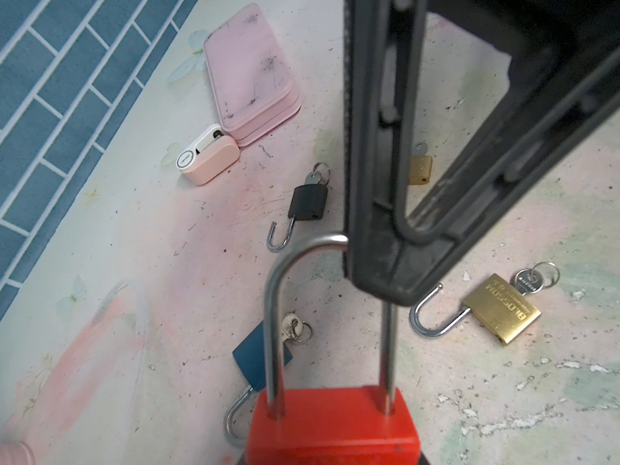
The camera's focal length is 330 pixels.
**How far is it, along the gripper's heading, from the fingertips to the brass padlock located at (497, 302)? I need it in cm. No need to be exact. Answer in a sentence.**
The along-axis distance from the fingertips to the brass padlock located at (497, 302) works out to 11 centimetres.

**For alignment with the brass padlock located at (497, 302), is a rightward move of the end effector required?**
yes

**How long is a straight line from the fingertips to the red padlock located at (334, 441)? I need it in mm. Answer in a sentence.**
The distance from the fingertips to the red padlock located at (334, 441) is 26 millimetres.

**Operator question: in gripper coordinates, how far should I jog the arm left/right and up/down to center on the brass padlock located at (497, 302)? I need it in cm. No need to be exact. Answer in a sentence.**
The in-plane displacement from the gripper axis to the brass padlock located at (497, 302) amounts to 11 centimetres right and 2 centimetres down.

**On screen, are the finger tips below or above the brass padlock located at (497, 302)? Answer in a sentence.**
The finger tips appear below the brass padlock located at (497, 302) in the image.

